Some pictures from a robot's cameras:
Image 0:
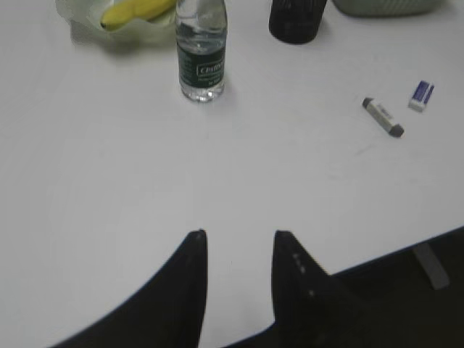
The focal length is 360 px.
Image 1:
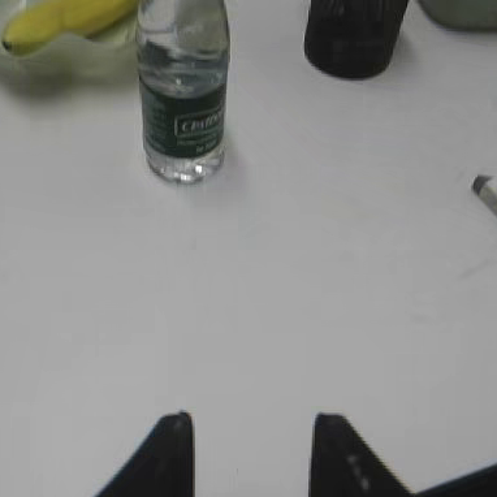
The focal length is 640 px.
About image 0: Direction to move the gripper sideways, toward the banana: left.
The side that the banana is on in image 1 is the left.
